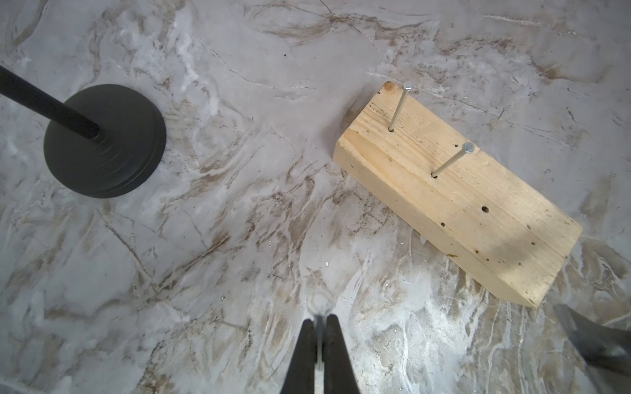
Operator: Could you check if the spot at x=532, y=57 is closer to the camera than 56 centimeters? Answer yes or no.
Robot: Yes.
Operator: Estimate how far from the lens the counter seen at x=204, y=245 is. Give it in cm.
Robot: 21.6
Operator: What's the depth to the wood block seen at x=479, y=222? Give it in cm.
Robot: 18.3
Operator: Tell me: the spot at x=317, y=249 or the spot at x=130, y=32, which is nearer the camera?
Robot: spot at x=317, y=249
Operator: How far are the counter seen at x=204, y=245 and the spot at x=310, y=39 from each other? Give it in cm.
Robot: 24.4
